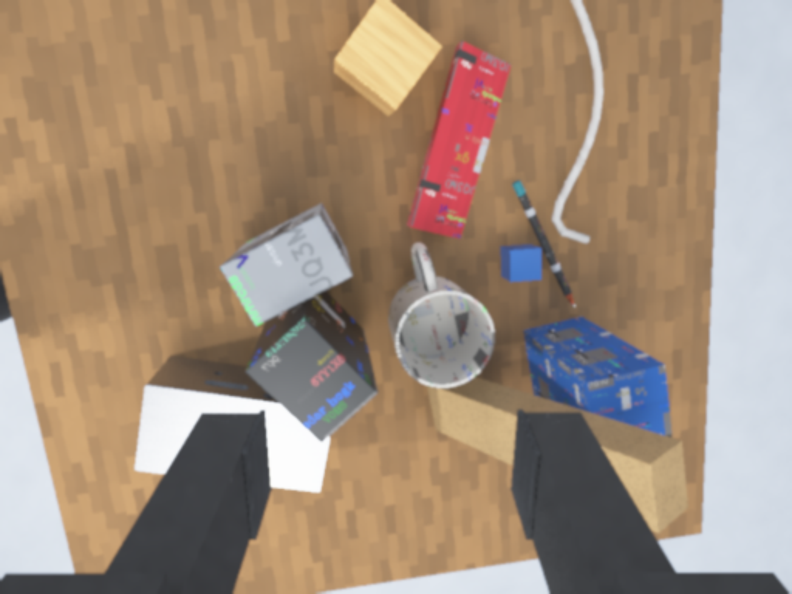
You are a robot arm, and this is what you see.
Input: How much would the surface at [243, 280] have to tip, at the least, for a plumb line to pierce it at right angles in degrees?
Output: 0°
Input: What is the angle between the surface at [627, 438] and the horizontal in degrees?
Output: 90°
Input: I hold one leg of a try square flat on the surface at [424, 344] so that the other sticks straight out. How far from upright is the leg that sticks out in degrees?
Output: 0°
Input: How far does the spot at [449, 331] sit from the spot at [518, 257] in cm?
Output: 8.8 cm
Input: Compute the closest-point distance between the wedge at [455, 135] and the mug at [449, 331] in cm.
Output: 1.4 cm
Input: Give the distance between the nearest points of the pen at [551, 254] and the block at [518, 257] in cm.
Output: 0.7 cm
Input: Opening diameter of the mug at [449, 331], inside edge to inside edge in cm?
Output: 7.1 cm
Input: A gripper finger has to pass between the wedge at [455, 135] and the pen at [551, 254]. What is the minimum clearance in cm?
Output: 2.9 cm
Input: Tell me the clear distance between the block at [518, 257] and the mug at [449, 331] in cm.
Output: 3.5 cm
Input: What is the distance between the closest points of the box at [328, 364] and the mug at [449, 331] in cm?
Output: 2.0 cm
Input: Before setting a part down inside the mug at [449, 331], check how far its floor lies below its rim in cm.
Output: 6.7 cm
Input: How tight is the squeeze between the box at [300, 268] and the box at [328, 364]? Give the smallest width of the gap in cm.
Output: 0.5 cm
